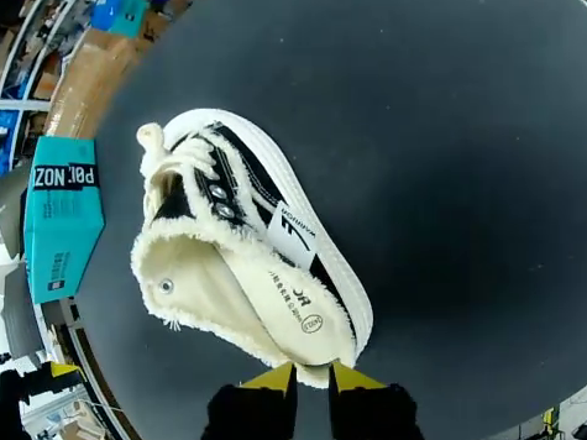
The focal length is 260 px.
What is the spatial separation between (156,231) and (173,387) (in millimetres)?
320

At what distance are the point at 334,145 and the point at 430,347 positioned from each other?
17.2 centimetres

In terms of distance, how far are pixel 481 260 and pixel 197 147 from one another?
0.211 meters

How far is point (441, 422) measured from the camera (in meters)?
0.144

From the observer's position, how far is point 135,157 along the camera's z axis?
32.7 cm

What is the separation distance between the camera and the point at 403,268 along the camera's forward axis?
0.557 ft

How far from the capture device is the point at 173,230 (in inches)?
4.61

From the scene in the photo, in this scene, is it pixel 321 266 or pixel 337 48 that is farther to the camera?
pixel 337 48

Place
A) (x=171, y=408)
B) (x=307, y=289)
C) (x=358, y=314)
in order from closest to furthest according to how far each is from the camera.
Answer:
(x=307, y=289) → (x=358, y=314) → (x=171, y=408)

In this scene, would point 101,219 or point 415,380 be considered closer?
point 415,380

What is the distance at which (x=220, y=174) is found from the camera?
0.161m

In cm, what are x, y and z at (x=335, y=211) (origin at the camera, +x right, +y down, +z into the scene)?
(3.1, -0.6, 19.3)

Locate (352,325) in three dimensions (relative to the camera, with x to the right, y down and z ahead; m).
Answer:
(0.036, 0.063, 0.145)

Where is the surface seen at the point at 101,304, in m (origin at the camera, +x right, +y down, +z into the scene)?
(-0.397, 0.152, 0.405)

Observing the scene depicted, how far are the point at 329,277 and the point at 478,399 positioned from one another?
0.169 m

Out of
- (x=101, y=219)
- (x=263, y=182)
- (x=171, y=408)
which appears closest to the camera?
(x=263, y=182)

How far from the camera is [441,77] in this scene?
0.155 metres

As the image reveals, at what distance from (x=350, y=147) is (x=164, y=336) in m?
0.320

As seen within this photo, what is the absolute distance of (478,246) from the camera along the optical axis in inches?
5.72

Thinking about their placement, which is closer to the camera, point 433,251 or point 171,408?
point 433,251

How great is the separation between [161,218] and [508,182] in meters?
0.218

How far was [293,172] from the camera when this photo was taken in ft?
0.686

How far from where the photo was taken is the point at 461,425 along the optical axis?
0.135 meters
